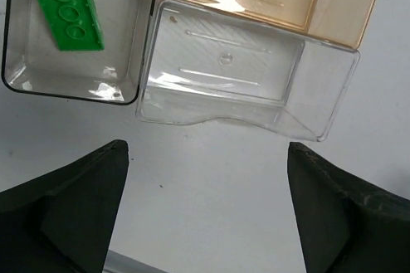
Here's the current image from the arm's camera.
The along-axis distance from the fingertips to the long green brick at (65,8) works out to 4.1 in.
The containers at (336,9) lies to the gripper's right.
To grasp the long green brick at (65,8), the jaws have to slide left.
